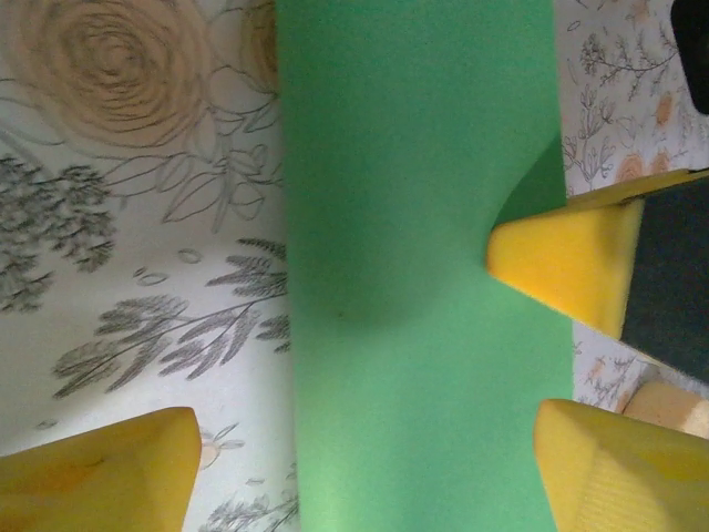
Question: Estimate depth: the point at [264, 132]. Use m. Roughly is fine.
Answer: roughly 0.11 meters

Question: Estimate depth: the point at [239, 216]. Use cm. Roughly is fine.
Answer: roughly 11 centimeters

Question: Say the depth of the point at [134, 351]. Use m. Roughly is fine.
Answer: roughly 0.11 meters

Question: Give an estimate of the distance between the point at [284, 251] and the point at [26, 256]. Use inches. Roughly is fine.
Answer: roughly 2 inches

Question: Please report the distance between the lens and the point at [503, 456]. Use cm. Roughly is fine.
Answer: roughly 14 centimeters

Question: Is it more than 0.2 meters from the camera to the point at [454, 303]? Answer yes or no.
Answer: no

